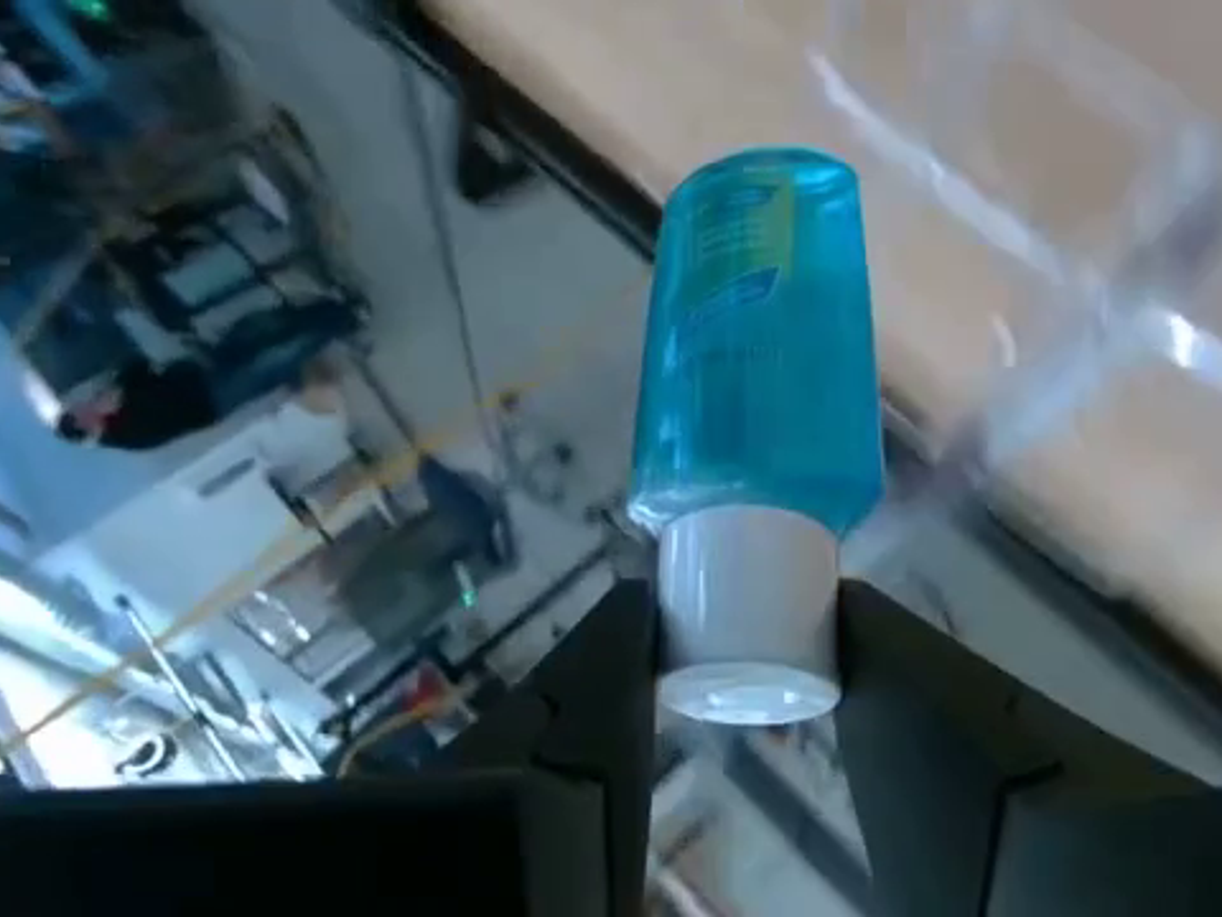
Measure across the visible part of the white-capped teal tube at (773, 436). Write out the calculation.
Actual size ≈ 3.1 cm
Endpoints: (638, 426), (879, 445)
Size in the image = √((879 − 638)² + (445 − 426)²) = 242 px
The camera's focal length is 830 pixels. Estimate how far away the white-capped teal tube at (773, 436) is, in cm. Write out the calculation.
Depth = focal length × actual size ÷ size in the image = 830 × 3.1 ÷ 242 = 10.6 cm
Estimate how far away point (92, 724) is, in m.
3.545
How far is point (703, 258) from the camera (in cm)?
11.6
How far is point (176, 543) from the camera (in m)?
3.678
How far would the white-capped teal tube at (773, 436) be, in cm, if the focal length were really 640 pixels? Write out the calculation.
Depth = focal length × actual size ÷ size in the image = 640 × 3.1 ÷ 242 = 8.2 cm
